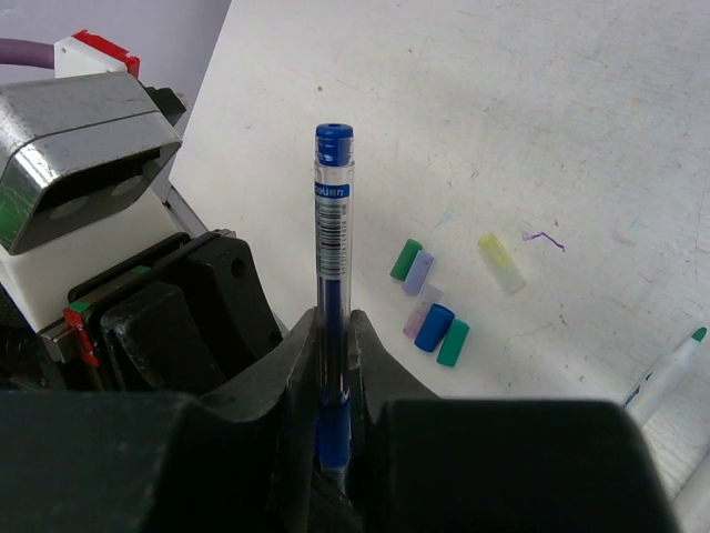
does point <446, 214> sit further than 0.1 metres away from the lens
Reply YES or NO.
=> YES
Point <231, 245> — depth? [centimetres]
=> 15.7 centimetres
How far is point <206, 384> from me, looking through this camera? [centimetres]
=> 14.1 centimetres
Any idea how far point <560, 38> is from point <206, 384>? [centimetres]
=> 28.1 centimetres
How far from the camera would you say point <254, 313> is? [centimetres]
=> 16.4 centimetres
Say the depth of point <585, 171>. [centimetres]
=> 24.8 centimetres
